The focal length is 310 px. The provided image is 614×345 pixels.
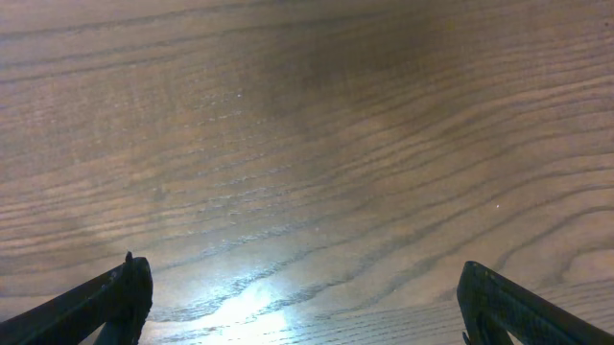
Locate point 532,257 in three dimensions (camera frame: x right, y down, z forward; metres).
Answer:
(0.146, 0.055, 0.197)

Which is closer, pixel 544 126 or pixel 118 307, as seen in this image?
pixel 118 307

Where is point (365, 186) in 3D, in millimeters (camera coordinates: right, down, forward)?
(40, 10, 203)

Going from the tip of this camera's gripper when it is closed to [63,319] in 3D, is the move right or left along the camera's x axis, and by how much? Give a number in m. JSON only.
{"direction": "left", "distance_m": 0.048}

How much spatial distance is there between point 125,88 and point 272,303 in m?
0.18

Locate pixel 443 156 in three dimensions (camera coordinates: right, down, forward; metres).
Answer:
(0.090, -0.009, 0.199)

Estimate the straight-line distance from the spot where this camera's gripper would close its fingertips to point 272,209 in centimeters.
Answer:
11.5

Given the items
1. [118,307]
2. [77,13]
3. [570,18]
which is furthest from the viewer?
[77,13]

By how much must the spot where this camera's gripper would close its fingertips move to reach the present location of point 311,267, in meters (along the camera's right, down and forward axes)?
(0.005, 0.029, 0.112)

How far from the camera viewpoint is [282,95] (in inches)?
8.07

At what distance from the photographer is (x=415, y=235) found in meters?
0.20

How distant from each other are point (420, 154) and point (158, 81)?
18.1 cm

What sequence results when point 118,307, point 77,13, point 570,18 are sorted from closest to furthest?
point 118,307, point 570,18, point 77,13

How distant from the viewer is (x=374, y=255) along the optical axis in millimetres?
204

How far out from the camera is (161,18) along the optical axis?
0.685 ft

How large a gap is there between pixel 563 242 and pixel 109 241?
0.30m

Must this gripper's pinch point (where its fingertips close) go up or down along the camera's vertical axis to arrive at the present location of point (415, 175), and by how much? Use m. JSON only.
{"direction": "up", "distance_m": 0.032}

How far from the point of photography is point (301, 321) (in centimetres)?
20.8

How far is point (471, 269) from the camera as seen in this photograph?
9.0cm

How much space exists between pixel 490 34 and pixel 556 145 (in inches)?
3.21

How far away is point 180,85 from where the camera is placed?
209mm

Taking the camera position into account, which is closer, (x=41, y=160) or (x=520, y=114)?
(x=520, y=114)

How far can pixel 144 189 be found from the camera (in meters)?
0.21

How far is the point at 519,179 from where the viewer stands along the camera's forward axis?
0.20 m

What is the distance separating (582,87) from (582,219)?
0.273ft

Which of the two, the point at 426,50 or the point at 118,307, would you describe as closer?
the point at 118,307

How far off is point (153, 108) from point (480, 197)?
0.22 meters
